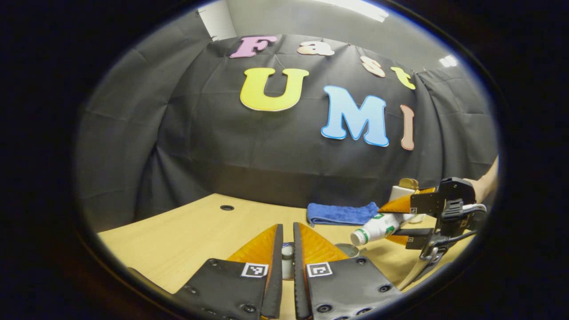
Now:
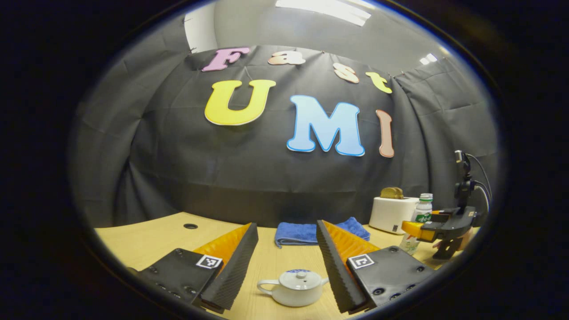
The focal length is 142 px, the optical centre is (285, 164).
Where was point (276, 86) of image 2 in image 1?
[309, 76]
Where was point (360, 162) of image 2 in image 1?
[384, 152]
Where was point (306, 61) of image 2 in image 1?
[335, 53]
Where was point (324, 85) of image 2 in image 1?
[353, 77]
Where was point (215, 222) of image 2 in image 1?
[250, 203]
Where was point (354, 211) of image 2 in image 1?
[375, 196]
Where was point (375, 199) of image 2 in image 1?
[394, 187]
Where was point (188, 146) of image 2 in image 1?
[224, 129]
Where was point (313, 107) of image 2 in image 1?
[344, 98]
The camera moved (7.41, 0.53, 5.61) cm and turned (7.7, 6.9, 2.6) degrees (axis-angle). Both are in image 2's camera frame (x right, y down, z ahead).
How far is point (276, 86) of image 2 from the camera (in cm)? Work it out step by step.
Match in image 1: (309, 76)
Lens distortion: too large to triangulate
Depth: about 64.9 cm
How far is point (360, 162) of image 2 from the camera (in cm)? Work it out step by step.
Match in image 1: (384, 152)
Lens distortion: too large to triangulate
Depth: about 61.4 cm
